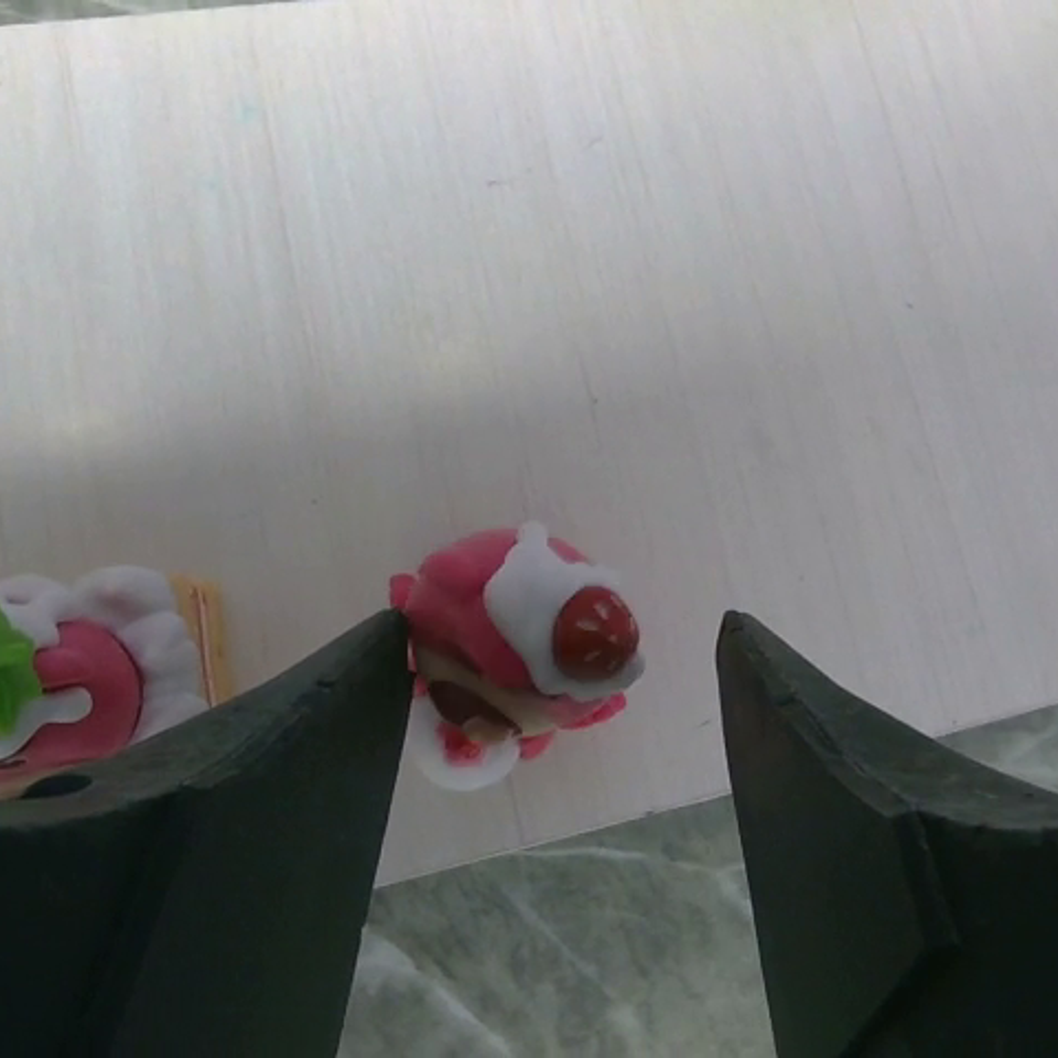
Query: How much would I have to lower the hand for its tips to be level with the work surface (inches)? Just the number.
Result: 1.4
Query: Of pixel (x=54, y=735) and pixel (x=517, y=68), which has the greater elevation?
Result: pixel (x=54, y=735)
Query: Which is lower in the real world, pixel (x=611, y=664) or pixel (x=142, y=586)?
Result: pixel (x=142, y=586)
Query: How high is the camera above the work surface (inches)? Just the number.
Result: 7.3
